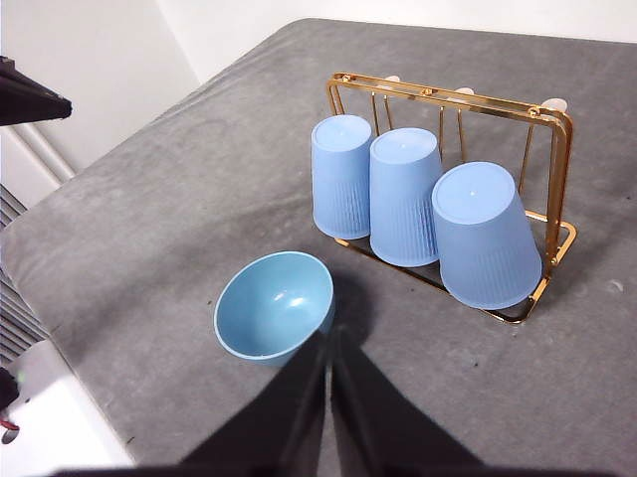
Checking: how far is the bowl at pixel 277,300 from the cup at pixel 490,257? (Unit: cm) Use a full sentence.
In the real scene, the bowl at pixel 277,300 and the cup at pixel 490,257 are separated by 23.1 centimeters, point to point.
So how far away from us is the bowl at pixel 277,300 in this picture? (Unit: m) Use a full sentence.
In camera coordinates, the bowl at pixel 277,300 has a depth of 0.471 meters.
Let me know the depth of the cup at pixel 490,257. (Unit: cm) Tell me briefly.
The depth of the cup at pixel 490,257 is 32.3 centimeters.
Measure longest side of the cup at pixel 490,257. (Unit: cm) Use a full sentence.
Tip to tip, the cup at pixel 490,257 measures about 11.9 centimeters.
